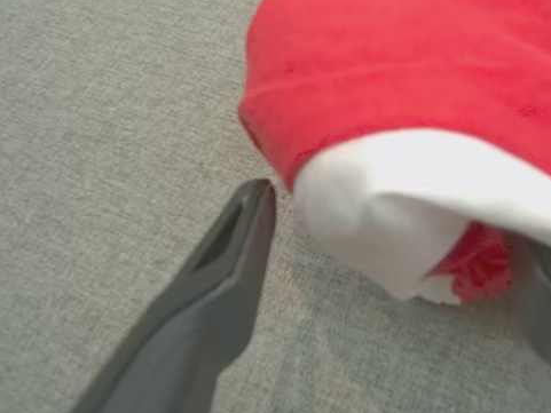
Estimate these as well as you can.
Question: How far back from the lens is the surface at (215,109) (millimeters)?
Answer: 179mm.

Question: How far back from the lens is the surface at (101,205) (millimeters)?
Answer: 173mm.

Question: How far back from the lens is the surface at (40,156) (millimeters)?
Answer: 189mm.

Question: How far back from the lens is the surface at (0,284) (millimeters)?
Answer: 170mm.

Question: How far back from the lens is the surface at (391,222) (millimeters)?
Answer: 89mm.

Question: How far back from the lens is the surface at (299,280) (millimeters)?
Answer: 144mm.

